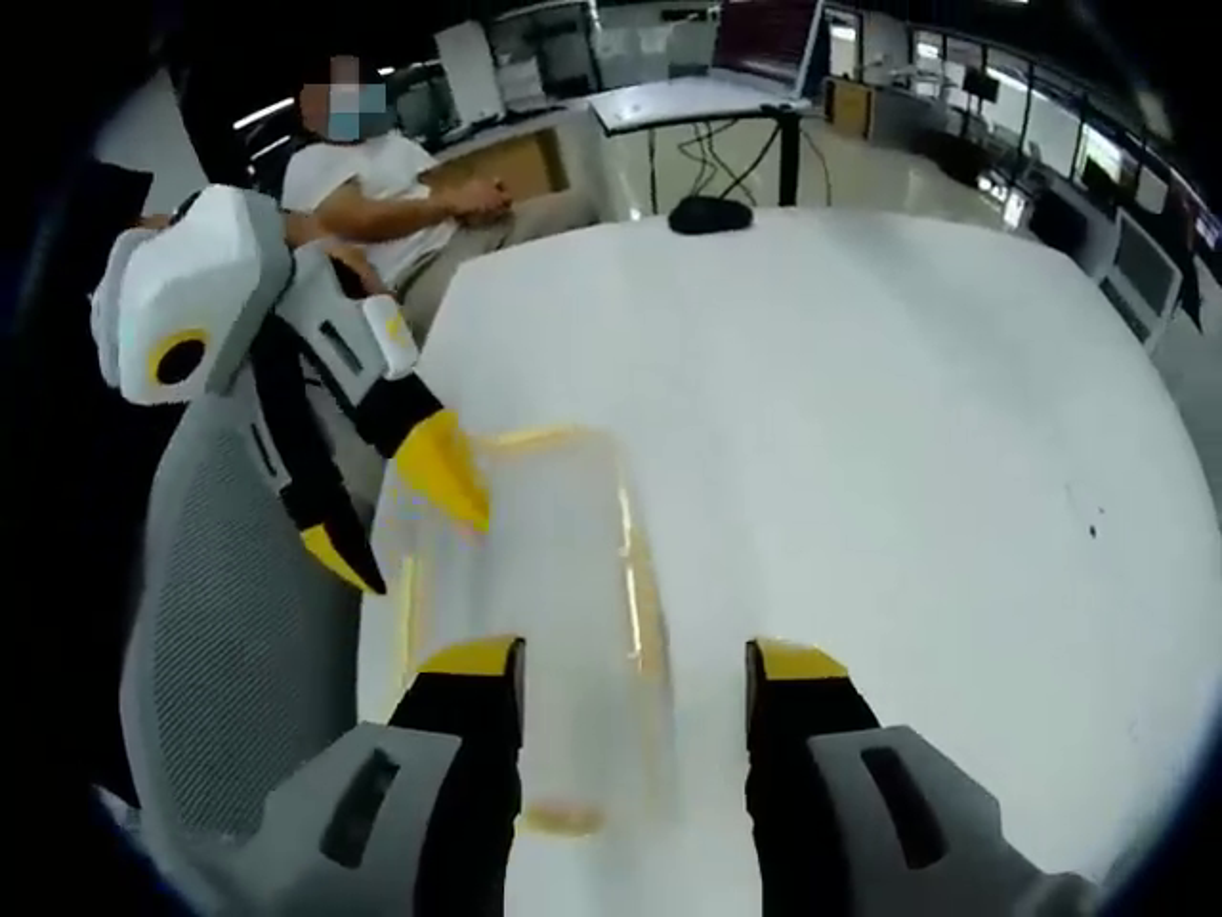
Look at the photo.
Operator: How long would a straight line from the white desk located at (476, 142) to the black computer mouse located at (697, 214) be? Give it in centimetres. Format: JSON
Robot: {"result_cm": 152.7}
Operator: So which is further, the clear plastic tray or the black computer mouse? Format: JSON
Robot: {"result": "black computer mouse"}
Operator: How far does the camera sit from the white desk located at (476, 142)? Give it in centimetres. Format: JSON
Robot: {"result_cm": 120.9}
